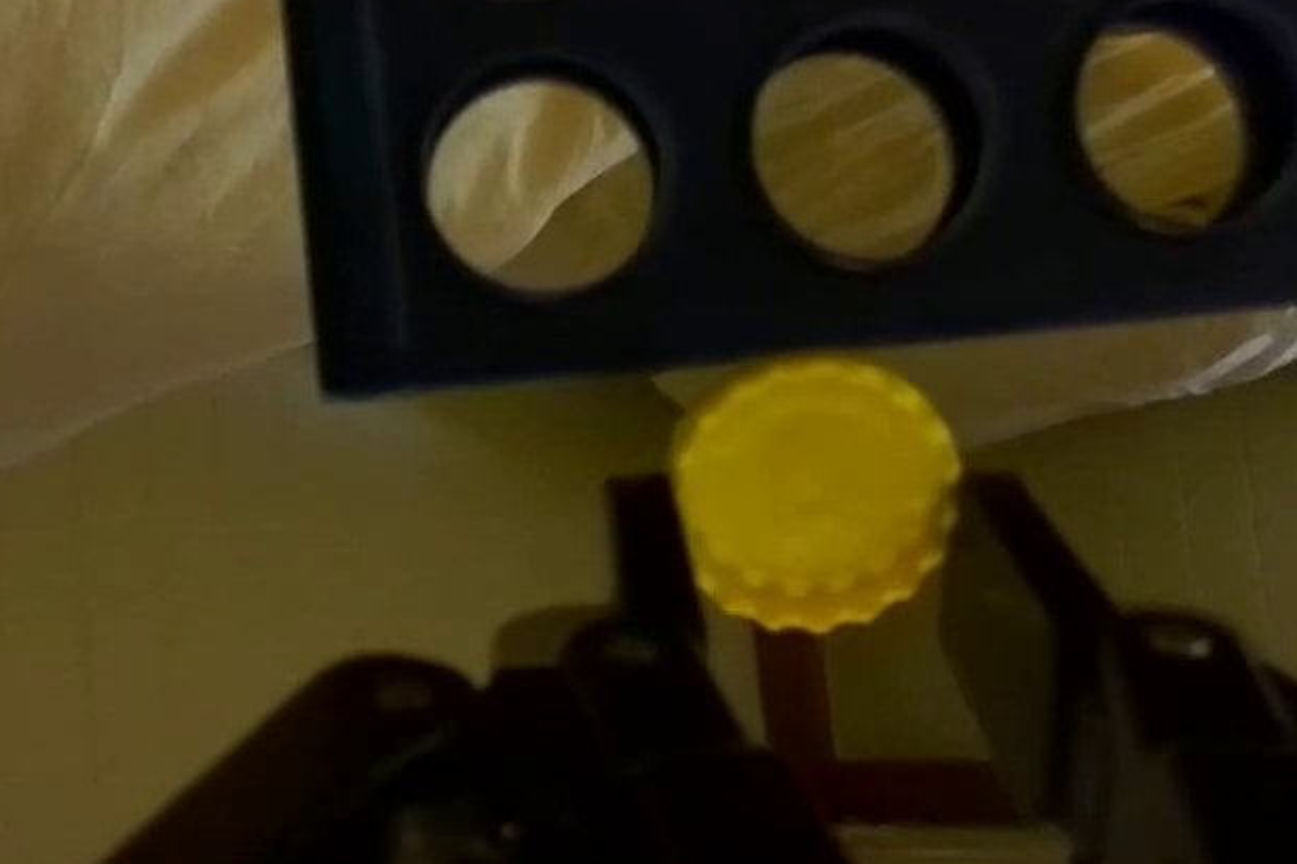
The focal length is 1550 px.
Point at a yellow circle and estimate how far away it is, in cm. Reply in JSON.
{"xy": [814, 474], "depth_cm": 16.4}
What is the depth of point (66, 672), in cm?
139.1
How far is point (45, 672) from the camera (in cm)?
137.4
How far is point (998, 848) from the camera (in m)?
1.884
